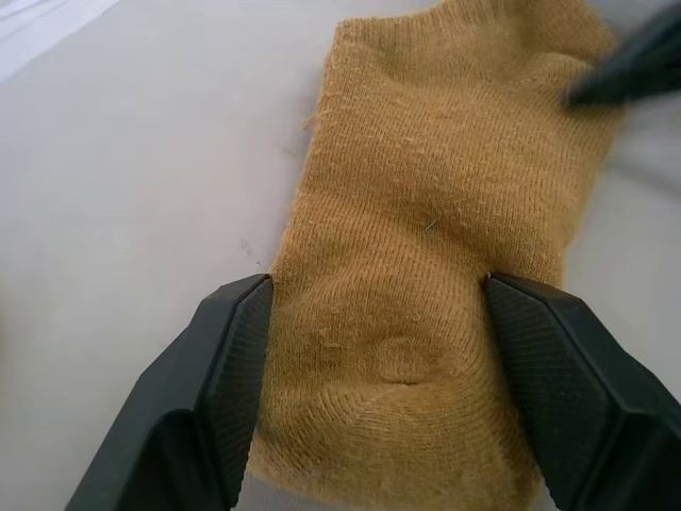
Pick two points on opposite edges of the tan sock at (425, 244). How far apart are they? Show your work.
Physical size ≈ 6.7 cm
Endpoints: (292, 215), (560, 274)
Size in pixels = √((560 - 292)² + (274 - 215)²) = 274 px
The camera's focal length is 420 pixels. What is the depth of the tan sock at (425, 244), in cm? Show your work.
Distance from the camera = focal length × physical size / size in pixels = 420 × 6.7 / 274 = 10.3 cm
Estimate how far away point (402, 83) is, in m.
0.126
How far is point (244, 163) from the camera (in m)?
0.129
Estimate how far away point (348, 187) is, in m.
0.110
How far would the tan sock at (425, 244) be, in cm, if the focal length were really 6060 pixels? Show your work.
Distance from the camera = focal length × physical size / size in pixels = 6060 × 6.7 / 274 = 148.2 cm
